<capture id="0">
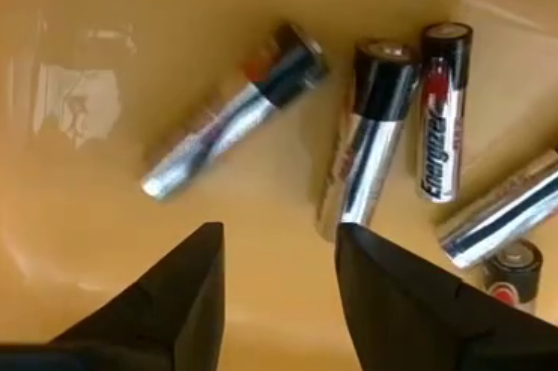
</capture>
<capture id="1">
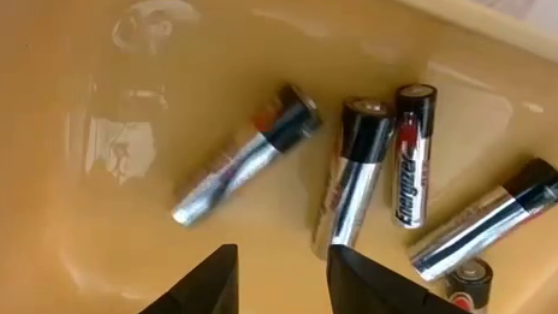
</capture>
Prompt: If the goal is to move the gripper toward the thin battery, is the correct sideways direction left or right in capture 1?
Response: Right.

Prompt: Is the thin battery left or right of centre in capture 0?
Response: Right.

